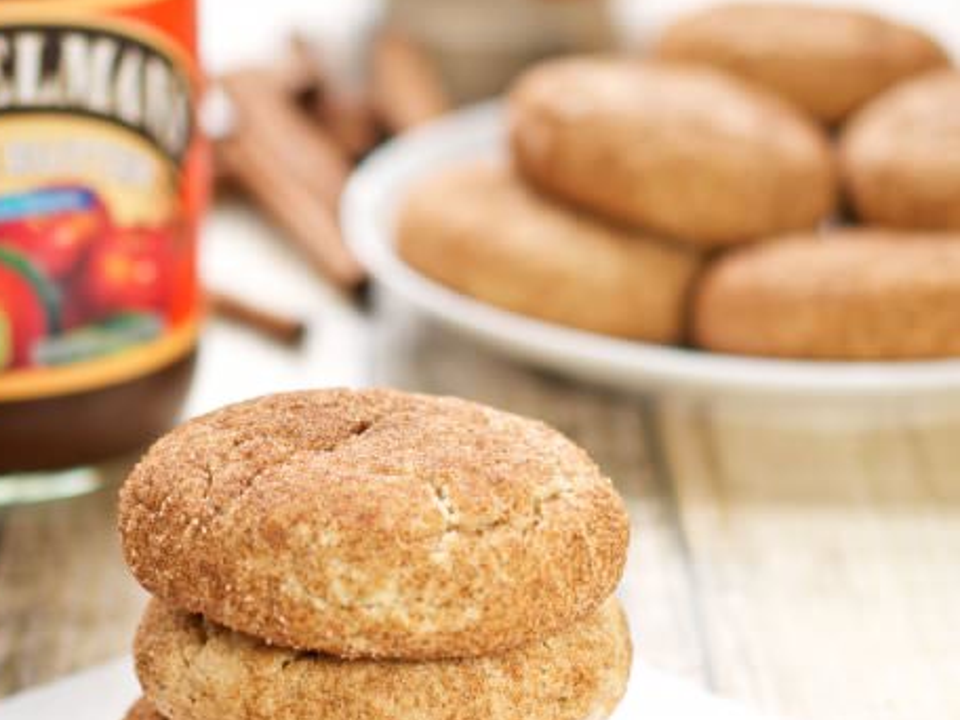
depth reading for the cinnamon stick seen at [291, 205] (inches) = 28.3
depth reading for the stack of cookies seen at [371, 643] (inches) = 17.5
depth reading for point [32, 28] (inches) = 21.6
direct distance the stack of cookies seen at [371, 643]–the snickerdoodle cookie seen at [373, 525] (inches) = 0.6
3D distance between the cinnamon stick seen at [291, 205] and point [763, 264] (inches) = 5.4
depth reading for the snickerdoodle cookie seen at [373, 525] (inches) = 17.5
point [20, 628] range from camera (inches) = 21.5
